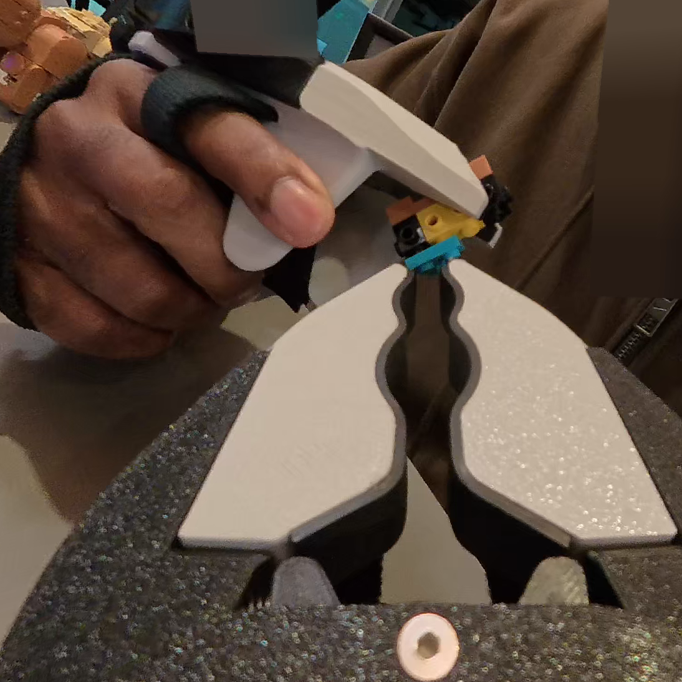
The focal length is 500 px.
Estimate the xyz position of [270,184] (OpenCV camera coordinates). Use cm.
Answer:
(-1.6, -4.0, 12.9)

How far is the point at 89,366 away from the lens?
0.762ft

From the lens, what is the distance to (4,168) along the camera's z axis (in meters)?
0.167

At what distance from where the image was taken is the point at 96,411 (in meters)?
0.214

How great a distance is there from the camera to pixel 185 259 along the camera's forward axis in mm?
157

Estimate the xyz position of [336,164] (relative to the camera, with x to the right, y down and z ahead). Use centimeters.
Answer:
(0.0, -4.8, 13.4)

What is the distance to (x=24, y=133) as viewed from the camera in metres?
0.164

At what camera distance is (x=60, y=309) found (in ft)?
0.573

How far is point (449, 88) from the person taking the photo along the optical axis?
0.338 meters

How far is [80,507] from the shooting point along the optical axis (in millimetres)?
181

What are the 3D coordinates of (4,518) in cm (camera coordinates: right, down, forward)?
(-9.3, 4.9, 16.9)

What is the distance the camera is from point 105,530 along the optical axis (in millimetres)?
73
